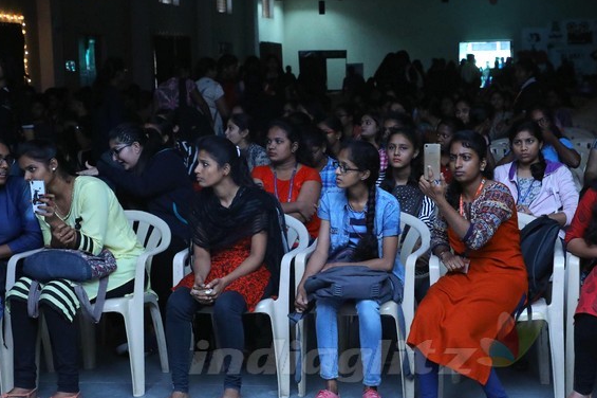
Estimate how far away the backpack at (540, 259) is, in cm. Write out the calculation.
Edge pixels: (546, 215), (528, 304)
Actual size ≈ 35.1 cm
Size in pixels = √((546 - 528)² + (304 - 215)²) = 91 px
Focal length ≈ 970 px
Depth = focal length · actual size / size in pixels = 970 · 35.1 / 91 = 374.1 cm
